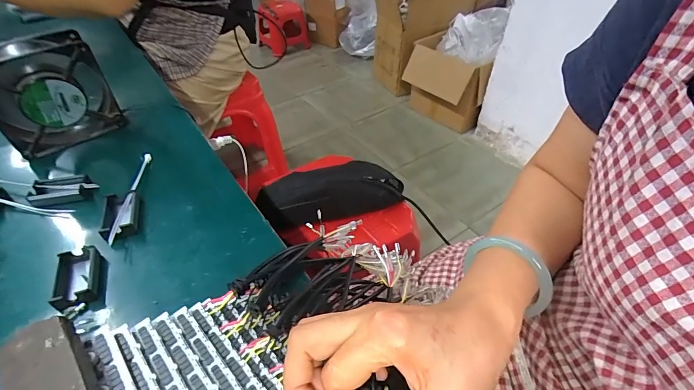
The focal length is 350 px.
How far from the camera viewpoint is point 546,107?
1.403 meters

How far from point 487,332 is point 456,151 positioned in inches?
60.93

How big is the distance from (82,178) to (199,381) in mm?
298

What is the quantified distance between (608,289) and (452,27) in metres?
1.684

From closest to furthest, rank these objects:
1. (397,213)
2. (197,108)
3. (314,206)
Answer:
(314,206) < (397,213) < (197,108)

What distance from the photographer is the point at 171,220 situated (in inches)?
14.21

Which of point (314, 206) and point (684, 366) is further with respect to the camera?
point (314, 206)

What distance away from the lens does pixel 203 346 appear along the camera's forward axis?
0.235 meters

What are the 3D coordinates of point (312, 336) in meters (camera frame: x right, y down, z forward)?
(-0.020, 0.083, 0.206)

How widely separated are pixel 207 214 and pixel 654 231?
1.159 feet

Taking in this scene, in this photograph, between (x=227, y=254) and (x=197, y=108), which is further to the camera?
(x=197, y=108)

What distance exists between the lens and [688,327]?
0.157 m

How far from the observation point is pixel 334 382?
194 mm

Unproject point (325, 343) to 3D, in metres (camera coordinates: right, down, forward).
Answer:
(-0.012, 0.087, 0.207)

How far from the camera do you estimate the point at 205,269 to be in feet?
1.049

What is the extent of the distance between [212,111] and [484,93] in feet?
3.700

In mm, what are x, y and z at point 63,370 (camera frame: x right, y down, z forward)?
(-146, 90, 181)

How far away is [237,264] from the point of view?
1.062 ft

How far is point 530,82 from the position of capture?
138.6 centimetres

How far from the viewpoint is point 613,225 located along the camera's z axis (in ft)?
0.640

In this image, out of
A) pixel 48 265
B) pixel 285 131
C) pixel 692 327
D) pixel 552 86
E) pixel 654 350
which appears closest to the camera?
pixel 692 327

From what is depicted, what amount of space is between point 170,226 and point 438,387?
0.953 feet
